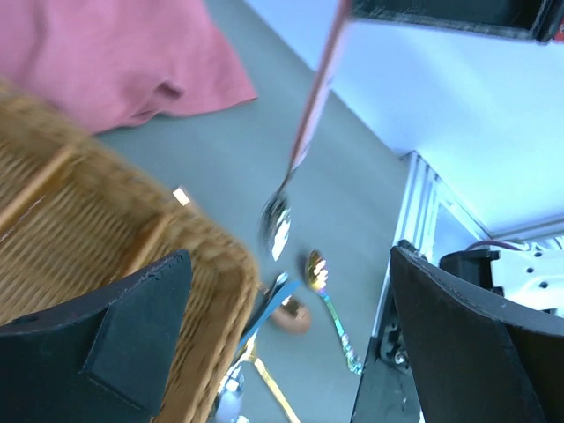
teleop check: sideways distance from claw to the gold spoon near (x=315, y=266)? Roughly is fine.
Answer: Probably 3 centimetres right.
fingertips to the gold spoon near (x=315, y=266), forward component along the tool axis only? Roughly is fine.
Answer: Roughly 14 centimetres.
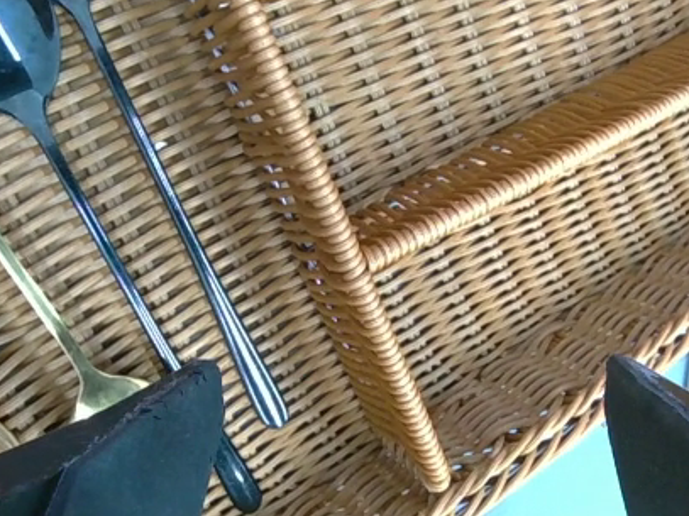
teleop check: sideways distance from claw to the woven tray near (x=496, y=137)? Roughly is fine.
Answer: Probably 3 centimetres right.
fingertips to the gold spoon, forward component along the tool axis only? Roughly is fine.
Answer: Roughly 3 centimetres.
